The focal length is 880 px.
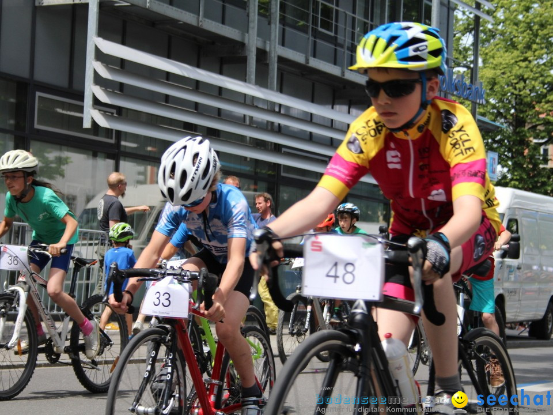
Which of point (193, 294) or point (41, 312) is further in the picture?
point (41, 312)

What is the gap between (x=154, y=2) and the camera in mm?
14932

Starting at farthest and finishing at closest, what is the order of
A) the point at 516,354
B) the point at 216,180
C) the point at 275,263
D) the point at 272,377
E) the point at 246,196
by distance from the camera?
the point at 246,196 → the point at 516,354 → the point at 272,377 → the point at 216,180 → the point at 275,263

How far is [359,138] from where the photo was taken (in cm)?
413

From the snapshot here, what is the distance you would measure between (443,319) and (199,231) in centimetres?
217

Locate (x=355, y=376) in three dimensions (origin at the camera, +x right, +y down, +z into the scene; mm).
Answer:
(305, 650, 3388)

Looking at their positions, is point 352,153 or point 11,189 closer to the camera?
point 352,153

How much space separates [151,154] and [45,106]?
8.63ft

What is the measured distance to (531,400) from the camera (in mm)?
8084

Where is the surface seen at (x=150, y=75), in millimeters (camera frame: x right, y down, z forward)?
(-2334, -2440, 16244)

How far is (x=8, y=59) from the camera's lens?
13.7m

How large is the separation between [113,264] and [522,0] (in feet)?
123

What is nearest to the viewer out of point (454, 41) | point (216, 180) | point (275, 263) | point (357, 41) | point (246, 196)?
point (275, 263)

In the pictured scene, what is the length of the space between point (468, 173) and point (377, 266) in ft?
2.40

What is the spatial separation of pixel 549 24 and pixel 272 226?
36968 millimetres

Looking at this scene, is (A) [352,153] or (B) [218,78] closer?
(A) [352,153]

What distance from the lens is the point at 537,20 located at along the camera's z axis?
38155mm

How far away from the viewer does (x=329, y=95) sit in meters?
22.0

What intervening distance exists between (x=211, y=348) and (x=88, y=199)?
9.97 metres

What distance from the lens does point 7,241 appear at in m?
11.6

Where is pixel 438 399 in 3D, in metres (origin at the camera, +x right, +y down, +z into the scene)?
(0.76, 0.90, 4.15)

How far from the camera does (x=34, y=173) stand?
7.93 meters

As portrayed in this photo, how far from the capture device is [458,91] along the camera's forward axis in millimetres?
24420
